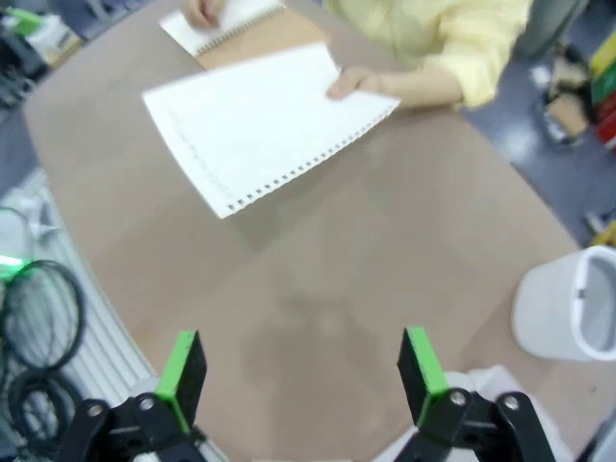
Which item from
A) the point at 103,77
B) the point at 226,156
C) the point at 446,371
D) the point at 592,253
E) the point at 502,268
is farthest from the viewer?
the point at 103,77

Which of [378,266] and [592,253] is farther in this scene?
[378,266]

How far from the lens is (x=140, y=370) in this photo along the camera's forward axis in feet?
1.763

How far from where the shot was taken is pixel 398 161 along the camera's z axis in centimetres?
48.0

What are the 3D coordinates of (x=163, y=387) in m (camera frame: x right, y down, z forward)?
(-0.046, 0.047, 0.097)

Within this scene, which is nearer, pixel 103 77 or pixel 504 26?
pixel 504 26

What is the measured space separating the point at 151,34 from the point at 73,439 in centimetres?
71.0

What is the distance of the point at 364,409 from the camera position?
0.398 metres

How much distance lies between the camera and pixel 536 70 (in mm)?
1640

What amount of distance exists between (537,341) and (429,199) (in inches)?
9.60

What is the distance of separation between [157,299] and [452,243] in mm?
406

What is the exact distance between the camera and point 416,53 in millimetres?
585

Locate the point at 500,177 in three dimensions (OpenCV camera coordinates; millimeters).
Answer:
(296, -96, 476)

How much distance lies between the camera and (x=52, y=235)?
1.973 feet

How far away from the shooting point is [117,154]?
1.597 feet

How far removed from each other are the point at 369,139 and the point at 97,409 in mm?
478

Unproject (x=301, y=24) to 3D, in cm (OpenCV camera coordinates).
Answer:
(-1.2, -38.9, 54.9)

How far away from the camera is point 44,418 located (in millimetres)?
496

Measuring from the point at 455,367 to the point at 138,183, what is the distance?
515mm

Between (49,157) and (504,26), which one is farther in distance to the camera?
(49,157)

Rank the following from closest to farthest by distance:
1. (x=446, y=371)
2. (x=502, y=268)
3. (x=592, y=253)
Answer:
(x=592, y=253), (x=446, y=371), (x=502, y=268)

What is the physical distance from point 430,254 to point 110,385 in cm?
59.0

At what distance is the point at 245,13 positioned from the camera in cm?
55.3
